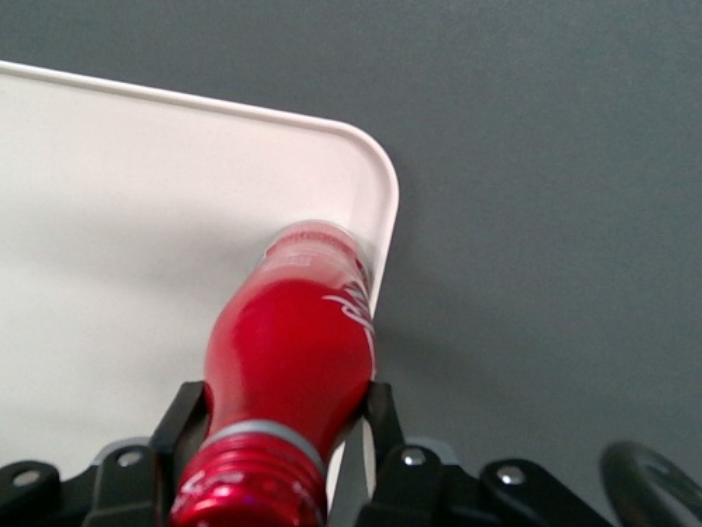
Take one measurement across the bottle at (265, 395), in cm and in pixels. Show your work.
Real span ≈ 3.8 cm
Edge pixels: (205, 382), (356, 416)
Span in pixels = √((356 − 205)² + (416 − 382)²) = 155 px
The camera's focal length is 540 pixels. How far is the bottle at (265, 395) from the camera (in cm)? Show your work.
Distance = focal length × real span / span in pixels = 540 × 3.8 / 155 = 13.2 cm
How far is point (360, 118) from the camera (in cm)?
25.6
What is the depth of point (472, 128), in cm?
25.5
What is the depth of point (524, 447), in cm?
29.4
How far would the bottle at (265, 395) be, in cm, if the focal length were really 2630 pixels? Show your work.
Distance = focal length × real span / span in pixels = 2630 × 3.8 / 155 = 64.5 cm
